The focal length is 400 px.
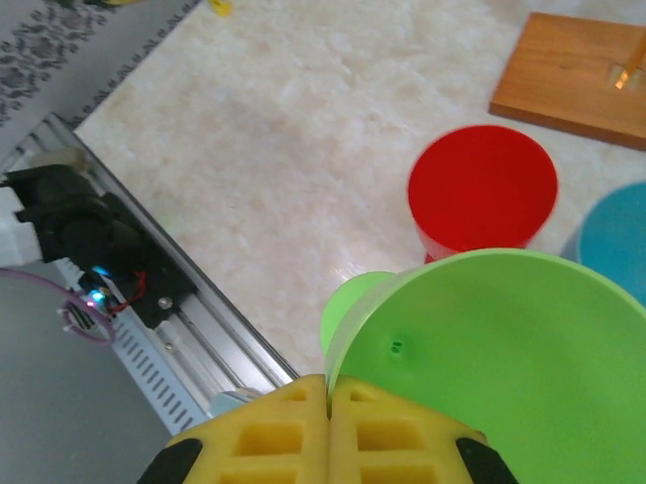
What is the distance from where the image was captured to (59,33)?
0.56 m

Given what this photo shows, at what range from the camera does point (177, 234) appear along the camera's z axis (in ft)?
1.57

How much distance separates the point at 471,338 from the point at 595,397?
38mm

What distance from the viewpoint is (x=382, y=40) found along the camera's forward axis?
1.602 ft

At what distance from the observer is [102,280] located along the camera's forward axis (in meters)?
0.48

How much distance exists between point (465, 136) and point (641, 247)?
131 millimetres

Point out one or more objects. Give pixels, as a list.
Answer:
- green wine glass (485, 343)

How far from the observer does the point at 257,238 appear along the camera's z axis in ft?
1.47

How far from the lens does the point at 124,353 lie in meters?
0.45

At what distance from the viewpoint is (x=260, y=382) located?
15.55 inches

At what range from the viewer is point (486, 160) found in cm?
25.1

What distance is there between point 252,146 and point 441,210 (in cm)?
29.3

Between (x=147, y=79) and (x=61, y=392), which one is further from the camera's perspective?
(x=147, y=79)

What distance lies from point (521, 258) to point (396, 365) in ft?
0.23

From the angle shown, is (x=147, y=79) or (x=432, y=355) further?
(x=147, y=79)

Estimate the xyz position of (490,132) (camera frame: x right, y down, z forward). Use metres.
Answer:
(0.101, -0.069, 0.240)

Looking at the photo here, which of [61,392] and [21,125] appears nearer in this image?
[61,392]

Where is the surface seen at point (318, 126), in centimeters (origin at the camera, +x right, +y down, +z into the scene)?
(-0.6, -14.3, 47.3)
